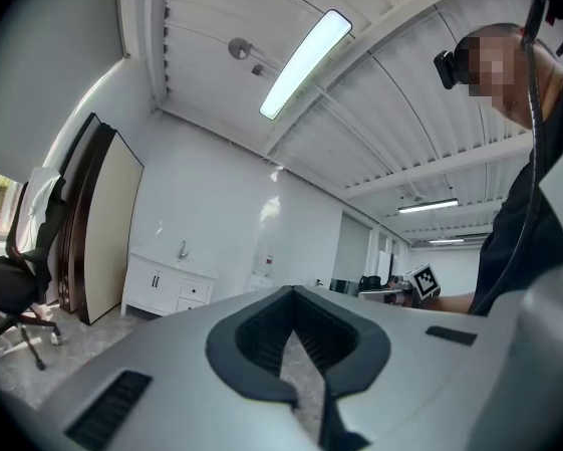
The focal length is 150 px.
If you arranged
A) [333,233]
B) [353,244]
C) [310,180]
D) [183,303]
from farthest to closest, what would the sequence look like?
[353,244] > [333,233] > [310,180] > [183,303]

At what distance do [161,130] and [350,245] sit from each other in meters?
4.667

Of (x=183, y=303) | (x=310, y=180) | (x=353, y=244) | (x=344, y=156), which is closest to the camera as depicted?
(x=183, y=303)

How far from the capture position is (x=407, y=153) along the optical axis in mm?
1649

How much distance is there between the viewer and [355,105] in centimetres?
131.1

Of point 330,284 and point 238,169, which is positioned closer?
point 238,169

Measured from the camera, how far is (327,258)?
10.229 ft

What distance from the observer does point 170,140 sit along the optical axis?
189.0cm

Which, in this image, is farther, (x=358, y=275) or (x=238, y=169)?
(x=358, y=275)

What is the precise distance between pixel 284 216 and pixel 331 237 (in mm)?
1246

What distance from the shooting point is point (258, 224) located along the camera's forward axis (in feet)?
8.174

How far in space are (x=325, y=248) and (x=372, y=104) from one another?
2648mm

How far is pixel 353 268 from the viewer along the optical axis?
3676mm

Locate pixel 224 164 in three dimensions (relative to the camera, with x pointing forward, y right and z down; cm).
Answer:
(229.3, -95.2, -99.6)

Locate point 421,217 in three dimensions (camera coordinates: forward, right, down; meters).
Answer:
(3.126, 3.782, -0.159)

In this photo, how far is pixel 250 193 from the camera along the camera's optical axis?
8.104ft

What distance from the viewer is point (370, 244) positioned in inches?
161.43

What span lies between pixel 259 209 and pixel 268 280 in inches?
45.69

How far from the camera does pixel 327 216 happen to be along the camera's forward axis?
3222 mm

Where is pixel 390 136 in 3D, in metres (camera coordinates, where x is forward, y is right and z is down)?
(1.510, 1.444, -1.175)

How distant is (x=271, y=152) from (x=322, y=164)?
0.966 m

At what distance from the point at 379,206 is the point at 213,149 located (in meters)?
4.018

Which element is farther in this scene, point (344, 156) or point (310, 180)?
point (310, 180)
